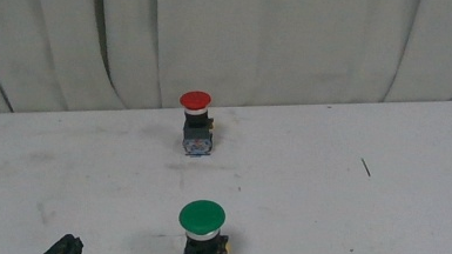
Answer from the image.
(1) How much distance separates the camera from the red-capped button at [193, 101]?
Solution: Its depth is about 22.4 inches.
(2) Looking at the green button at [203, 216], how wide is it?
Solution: 1.5 inches or so.
